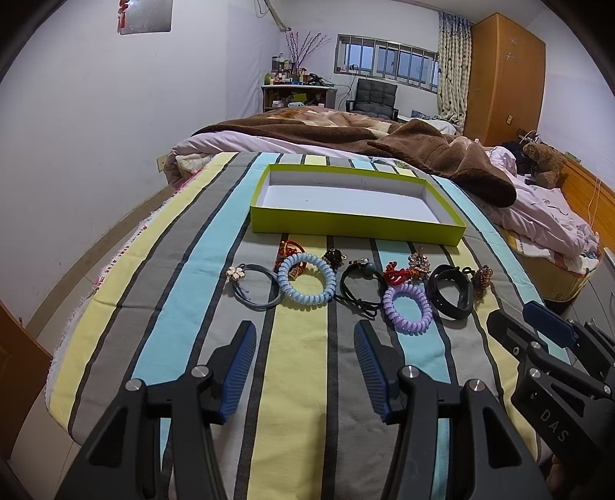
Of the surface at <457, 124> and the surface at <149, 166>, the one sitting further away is the surface at <457, 124>.
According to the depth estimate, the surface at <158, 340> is 6.3in from the camera.
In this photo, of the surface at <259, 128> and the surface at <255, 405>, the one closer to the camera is the surface at <255, 405>.
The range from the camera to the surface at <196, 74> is 44.1in.
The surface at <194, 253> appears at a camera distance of 9.4in.
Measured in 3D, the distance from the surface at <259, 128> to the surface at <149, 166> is 35.1in.
